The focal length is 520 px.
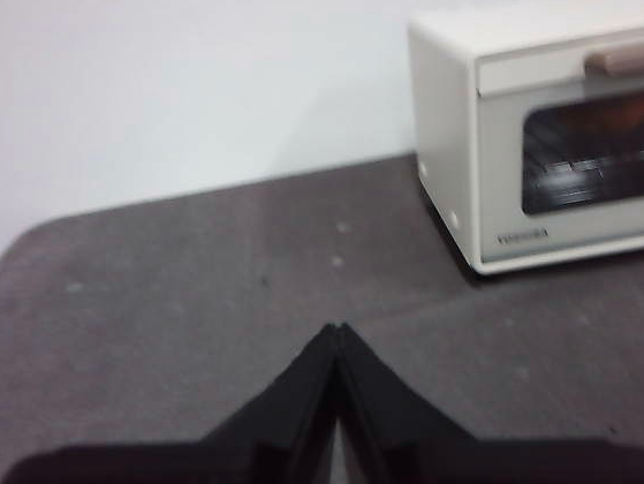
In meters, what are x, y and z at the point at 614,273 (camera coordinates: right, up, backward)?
(0.252, -0.027, -0.447)

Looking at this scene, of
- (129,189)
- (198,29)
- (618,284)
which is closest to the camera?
(618,284)

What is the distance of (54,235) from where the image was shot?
729 mm

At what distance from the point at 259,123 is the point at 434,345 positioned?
1.468 ft

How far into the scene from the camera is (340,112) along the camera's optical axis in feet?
2.427

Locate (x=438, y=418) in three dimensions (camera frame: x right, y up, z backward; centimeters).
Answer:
(1.9, -2.9, -8.5)

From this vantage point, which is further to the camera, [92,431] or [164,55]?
[164,55]

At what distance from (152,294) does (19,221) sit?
364 millimetres

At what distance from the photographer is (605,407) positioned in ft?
1.094

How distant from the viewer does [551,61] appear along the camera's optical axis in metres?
0.350

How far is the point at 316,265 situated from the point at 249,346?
0.420 feet

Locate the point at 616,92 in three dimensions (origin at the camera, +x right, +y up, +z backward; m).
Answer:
(0.207, 0.105, -0.363)

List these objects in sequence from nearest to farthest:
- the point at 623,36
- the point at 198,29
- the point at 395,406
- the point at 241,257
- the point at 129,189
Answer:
the point at 395,406 → the point at 623,36 → the point at 241,257 → the point at 198,29 → the point at 129,189

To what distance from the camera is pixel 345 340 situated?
0.119 meters

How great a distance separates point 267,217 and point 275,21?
0.252 metres

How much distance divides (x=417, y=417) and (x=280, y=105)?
683 millimetres

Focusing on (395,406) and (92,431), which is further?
(92,431)

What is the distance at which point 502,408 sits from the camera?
34.7cm

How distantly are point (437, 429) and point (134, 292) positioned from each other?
0.527 metres

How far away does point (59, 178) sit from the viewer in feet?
2.482

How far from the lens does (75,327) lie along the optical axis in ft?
1.711

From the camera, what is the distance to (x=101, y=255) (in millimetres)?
653

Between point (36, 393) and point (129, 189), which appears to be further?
point (129, 189)
